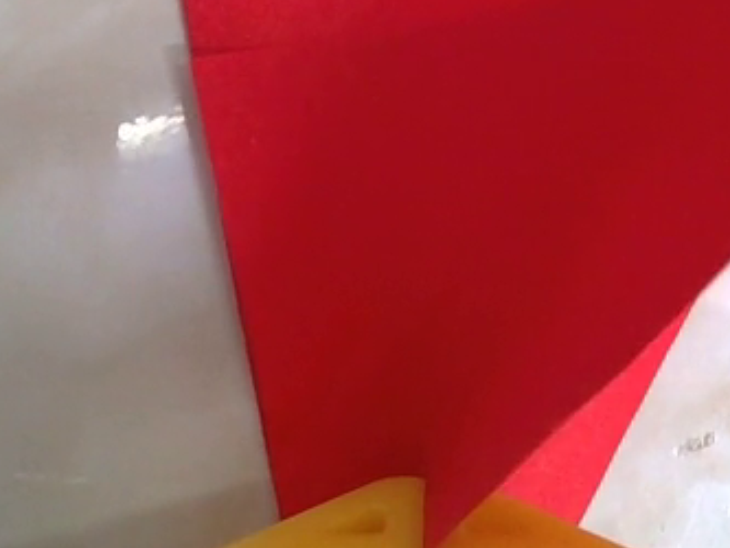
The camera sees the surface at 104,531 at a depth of 87mm.
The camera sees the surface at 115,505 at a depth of 87mm.
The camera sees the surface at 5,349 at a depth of 82mm.
